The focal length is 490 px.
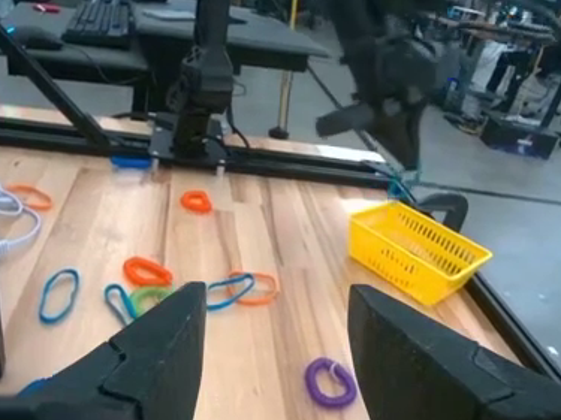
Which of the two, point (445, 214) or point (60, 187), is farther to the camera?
point (445, 214)

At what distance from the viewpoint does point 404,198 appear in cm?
82.5

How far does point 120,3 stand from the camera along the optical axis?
1.376 meters

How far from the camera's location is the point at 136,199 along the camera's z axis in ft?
2.175

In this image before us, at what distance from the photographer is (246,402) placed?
0.408 m

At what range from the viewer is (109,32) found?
1119 mm

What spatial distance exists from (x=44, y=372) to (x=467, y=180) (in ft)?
11.204

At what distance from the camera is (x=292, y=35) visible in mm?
1288

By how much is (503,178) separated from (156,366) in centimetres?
387.0

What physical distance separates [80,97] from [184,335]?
1103 mm

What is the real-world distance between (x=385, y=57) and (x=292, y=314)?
0.281 meters

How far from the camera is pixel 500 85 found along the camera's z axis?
4.690 metres

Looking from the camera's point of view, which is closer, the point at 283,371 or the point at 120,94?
the point at 283,371

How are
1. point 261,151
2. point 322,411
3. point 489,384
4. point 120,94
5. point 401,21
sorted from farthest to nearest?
point 120,94
point 261,151
point 401,21
point 322,411
point 489,384

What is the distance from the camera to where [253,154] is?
2.787 ft

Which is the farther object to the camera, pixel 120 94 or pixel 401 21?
pixel 120 94

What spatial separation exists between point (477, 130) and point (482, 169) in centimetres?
89.2

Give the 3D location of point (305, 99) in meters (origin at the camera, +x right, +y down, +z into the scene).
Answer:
(0.209, -0.950, 4.221)

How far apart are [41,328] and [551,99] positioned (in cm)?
477.4

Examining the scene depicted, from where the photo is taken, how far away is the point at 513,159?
159.67 inches

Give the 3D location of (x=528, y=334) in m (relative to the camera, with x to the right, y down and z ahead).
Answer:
(0.275, 0.138, 0.559)

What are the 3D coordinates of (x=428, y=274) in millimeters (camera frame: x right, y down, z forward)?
(168, 74, 570)

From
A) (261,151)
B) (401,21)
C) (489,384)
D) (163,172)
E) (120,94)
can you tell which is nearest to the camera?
(489,384)
